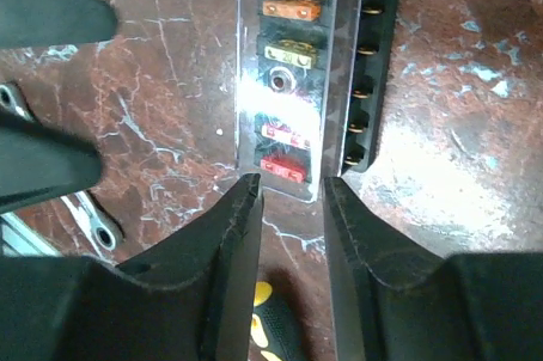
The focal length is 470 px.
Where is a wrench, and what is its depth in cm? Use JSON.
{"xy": [107, 233], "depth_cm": 33.1}
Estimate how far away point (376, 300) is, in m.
0.056
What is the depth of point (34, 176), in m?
0.110
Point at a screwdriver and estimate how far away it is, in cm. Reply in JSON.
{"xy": [274, 330], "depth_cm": 24.8}
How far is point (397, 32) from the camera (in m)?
0.179
